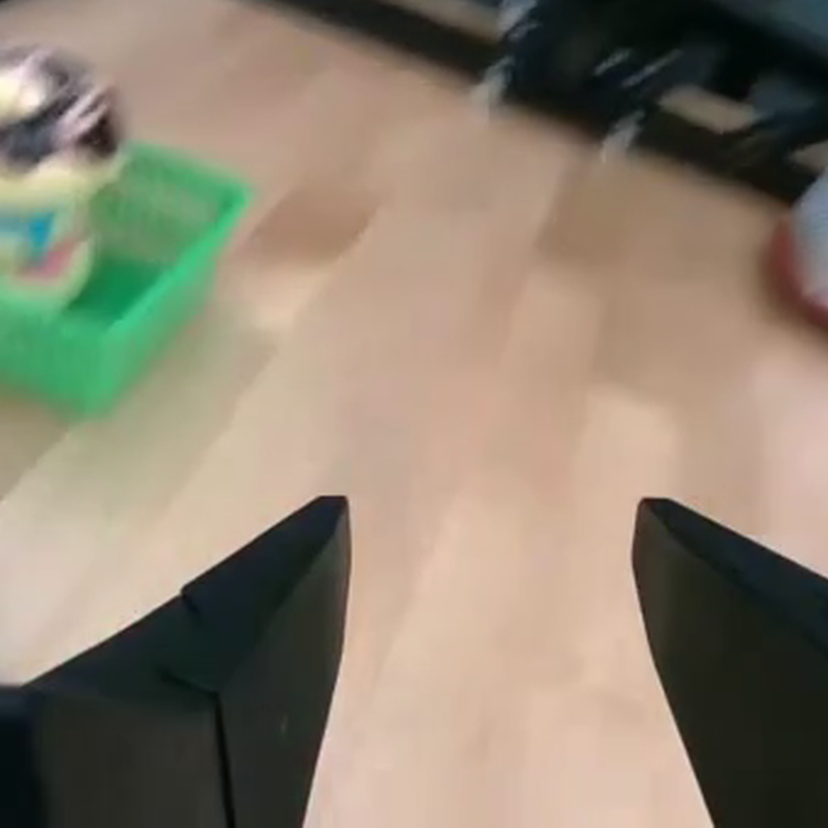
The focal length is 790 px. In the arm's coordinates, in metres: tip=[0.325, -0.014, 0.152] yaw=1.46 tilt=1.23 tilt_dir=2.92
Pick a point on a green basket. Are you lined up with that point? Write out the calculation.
Green basket: pixel (72, 355)
Going straight down, the gripper lands: below the picture
Offset right in the picture ≈ -0.098 m
Offset up in the picture ≈ 0.141 m
Picture right, in the arm's axes = (cos(yaw), sin(yaw)) = (cos(1.46), sin(1.46)) = (0.111, 0.994)
Picture up, in the arm's axes = (-sin(yaw), cos(yaw)) = (-0.994, 0.111)
Move = offset right · picture right + offset up · picture up = -0.098 · (0.111, 0.994) + 0.141 · (-0.994, 0.111) = (-0.151, -0.082) m
Goal = tip + move = (0.325, -0.014) + (-0.151, -0.082) = (0.174, -0.096) m
Length of the move = √((-0.151)² + (-0.082)²) = 0.172 m
Lined up (within 0.02 m)? 0.172 ≥ 0.02, so no
